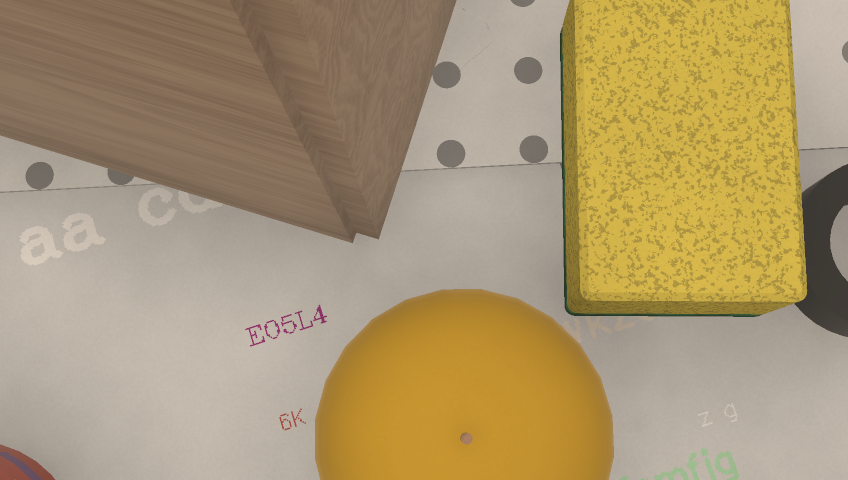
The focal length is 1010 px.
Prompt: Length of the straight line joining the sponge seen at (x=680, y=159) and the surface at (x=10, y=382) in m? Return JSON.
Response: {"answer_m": 0.209}

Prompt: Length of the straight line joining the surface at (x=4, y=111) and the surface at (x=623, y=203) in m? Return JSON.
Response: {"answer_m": 0.169}

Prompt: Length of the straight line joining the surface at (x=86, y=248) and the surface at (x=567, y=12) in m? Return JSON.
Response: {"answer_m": 0.164}

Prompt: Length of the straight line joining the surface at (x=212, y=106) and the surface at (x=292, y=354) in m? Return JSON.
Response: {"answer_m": 0.128}

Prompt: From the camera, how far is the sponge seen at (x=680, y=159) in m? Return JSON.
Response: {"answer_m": 0.275}

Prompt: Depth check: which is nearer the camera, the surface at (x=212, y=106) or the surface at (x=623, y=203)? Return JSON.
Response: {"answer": "surface at (x=212, y=106)"}

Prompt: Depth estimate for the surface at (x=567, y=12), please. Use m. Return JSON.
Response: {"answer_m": 0.302}

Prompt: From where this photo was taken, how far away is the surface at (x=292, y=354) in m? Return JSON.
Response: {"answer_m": 0.309}

